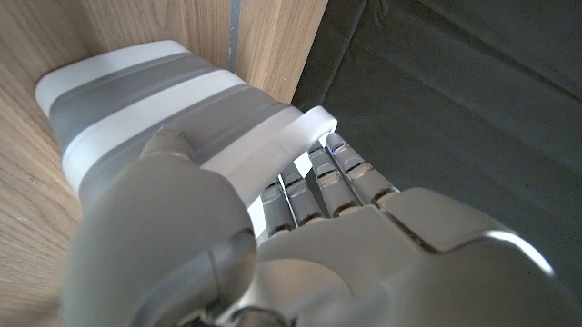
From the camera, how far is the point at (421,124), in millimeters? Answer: 449
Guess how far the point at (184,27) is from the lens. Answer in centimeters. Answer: 22.9
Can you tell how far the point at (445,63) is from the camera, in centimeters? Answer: 36.7
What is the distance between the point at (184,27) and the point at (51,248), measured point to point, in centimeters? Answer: 32.7
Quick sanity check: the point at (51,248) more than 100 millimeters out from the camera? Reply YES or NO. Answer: YES
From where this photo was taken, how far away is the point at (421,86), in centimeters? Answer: 41.0
